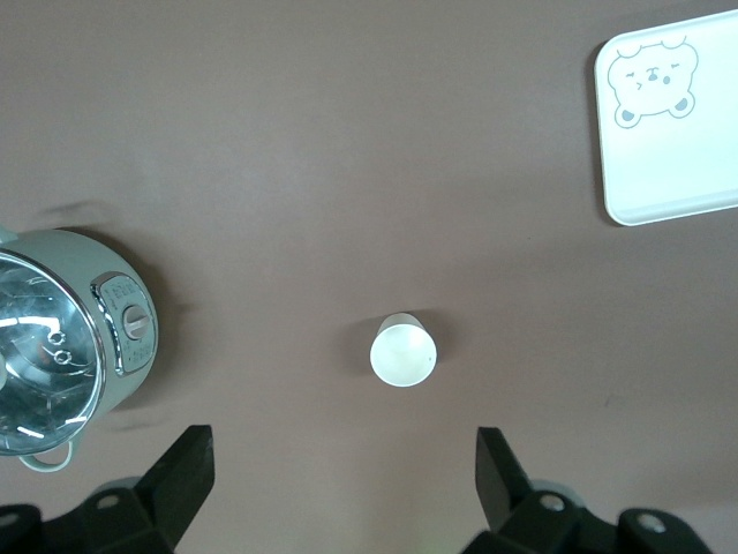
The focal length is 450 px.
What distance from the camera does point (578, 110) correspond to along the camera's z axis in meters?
0.533

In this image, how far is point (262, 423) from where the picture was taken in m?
0.639

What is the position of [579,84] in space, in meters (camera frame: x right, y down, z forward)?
(0.246, -0.234, 0.527)

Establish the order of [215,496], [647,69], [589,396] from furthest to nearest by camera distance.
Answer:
[215,496], [589,396], [647,69]

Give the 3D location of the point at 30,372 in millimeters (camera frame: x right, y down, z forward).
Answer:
(-410, 108, 531)

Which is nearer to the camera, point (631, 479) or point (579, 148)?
point (579, 148)

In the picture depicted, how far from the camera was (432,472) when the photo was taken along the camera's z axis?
64.8 centimetres

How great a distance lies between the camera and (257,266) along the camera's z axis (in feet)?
1.930

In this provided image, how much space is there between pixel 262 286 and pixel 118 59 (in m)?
0.325

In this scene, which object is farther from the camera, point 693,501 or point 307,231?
point 693,501

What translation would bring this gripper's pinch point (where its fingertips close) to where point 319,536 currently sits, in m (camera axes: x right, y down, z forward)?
(-0.070, 0.326, 0.514)

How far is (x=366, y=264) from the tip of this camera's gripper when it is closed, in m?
0.428

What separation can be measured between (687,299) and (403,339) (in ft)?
1.262

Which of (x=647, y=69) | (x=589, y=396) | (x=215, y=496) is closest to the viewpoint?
(x=647, y=69)

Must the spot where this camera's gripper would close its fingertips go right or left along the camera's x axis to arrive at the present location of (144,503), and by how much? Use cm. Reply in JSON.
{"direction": "left", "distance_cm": 4.8}

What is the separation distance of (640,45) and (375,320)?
45.5cm

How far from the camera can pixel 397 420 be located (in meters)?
0.632

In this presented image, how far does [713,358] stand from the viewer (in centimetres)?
59.7

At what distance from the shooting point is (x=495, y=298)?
58.8cm

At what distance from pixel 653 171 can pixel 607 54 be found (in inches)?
5.89

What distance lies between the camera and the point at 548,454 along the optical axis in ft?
2.083

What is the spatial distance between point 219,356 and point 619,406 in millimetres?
560

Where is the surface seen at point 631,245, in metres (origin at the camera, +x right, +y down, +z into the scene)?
(0.330, -0.047, 0.567)

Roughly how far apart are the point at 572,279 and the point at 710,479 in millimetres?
367

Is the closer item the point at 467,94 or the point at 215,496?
the point at 467,94

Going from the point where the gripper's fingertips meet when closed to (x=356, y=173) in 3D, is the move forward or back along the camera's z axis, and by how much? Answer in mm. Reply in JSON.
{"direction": "forward", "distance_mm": 394}

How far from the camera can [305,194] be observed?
56.6 cm
